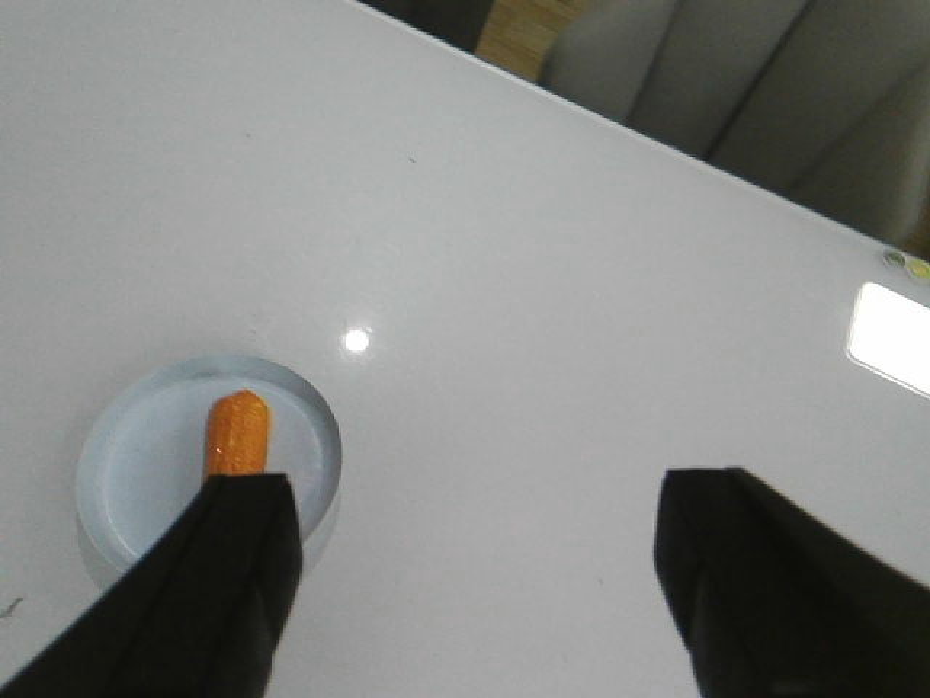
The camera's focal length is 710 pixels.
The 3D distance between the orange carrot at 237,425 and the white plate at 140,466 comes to 8 centimeters.
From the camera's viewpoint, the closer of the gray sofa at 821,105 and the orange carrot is the orange carrot.
